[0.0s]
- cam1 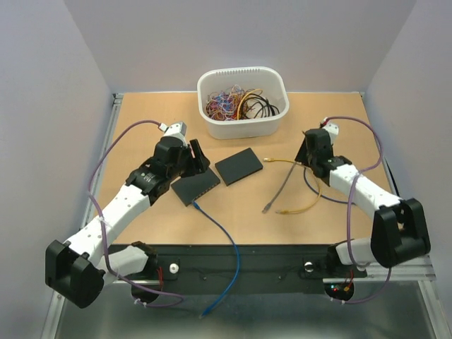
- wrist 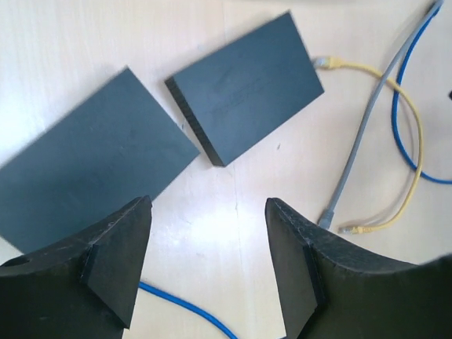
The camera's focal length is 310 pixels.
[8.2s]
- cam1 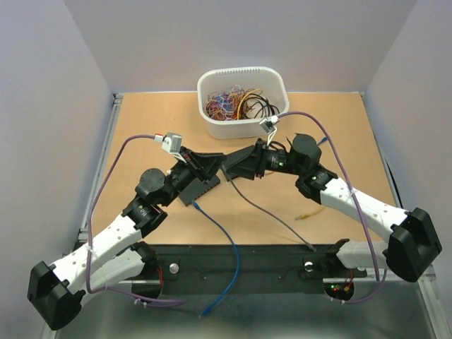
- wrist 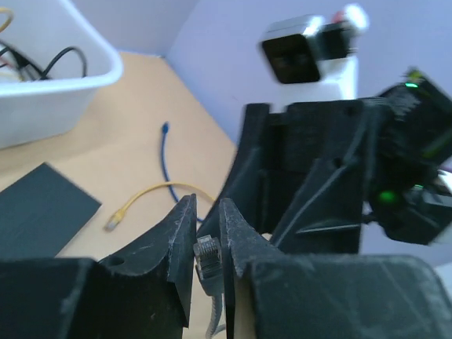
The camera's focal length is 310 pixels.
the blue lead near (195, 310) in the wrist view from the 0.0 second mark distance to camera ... 0.310 metres
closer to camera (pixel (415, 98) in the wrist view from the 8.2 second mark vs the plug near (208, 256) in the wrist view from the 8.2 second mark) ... The plug near (208, 256) in the wrist view from the 8.2 second mark
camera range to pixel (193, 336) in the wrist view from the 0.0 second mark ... 0.314 metres
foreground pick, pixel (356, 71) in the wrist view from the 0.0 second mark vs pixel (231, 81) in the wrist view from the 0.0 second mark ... Pixel (231, 81) in the wrist view from the 0.0 second mark
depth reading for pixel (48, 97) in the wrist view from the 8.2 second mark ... 0.376 metres
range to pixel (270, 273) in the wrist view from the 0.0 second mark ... 0.358 metres
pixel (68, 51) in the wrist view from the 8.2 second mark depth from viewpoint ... 0.490 metres
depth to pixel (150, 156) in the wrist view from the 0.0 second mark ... 0.264 metres
